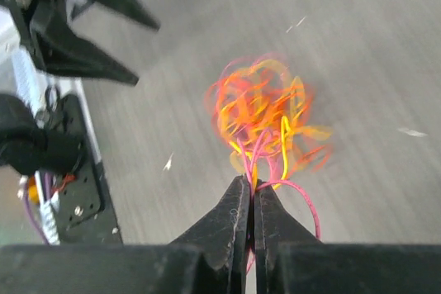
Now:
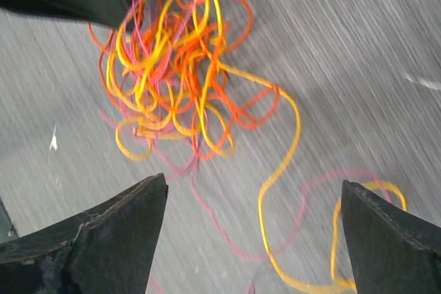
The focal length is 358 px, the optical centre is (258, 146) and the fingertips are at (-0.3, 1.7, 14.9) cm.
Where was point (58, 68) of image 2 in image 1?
[183, 118]
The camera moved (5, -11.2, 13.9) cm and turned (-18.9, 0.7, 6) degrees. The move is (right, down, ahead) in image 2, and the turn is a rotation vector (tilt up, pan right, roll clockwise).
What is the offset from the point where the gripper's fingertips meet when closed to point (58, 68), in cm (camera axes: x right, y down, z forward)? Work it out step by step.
In image 1: (183, 118)
Lens distortion: small
Without the rotation = (183, 118) rotated by (18.9, -0.7, -6) degrees = (163, 1)
Parallax in x = 163 - 58 = 105 px
Pixels from centre = 163 - 258 = -95 px
Depth = (focal length × move right - pixels from centre × move ahead) / parallax = (358 × 5 - (-95) × 13.9) / 105 = (1790 - (-1320.5)) / 105 = 3110.5 / 105 = 29.6 cm
Right of the camera ≈ -16.8 cm
Down from the camera ≈ -6.5 cm
From the fingertips = (right, down, depth) - fingertips = (-16.8, -6.5, 29.6) - (-0.3, 1.7, 14.9) = (-16.5, -8.2, 14.7) cm
Between the fingers? no
